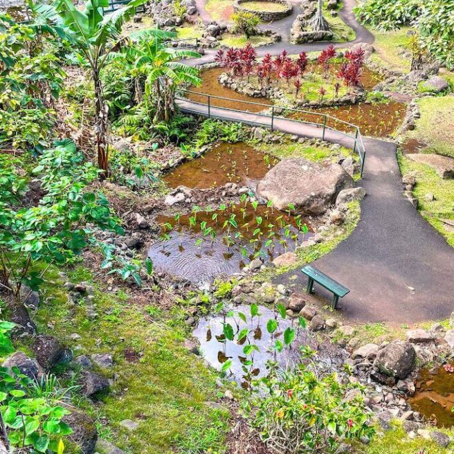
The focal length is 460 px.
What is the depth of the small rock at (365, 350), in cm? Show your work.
Opposite edges: (352, 353), (379, 348)
True size ≈ 44.0 cm
Size in pixels = √((379 - 352)² + (353 - 348)²) = 27 px
Distance = focal length × true size / size in pixels = 460 × 44.0 / 27 = 749.6 cm
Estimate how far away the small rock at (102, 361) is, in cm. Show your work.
Opposite edges: (91, 359), (113, 359)
True size ≈ 27.1 cm
Size in pixels = 113 - 91 = 22 px
Distance = focal length × true size / size in pixels = 460 × 27.1 / 22 = 566.6 cm
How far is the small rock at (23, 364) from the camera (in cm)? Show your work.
Opposite edges: (5, 359), (41, 373)
True size ≈ 34.8 cm
Size in pixels = √((41 - 5)² + (373 - 359)²) = 39 px
Distance = focal length × true size / size in pixels = 460 × 34.8 / 39 = 410.5 cm
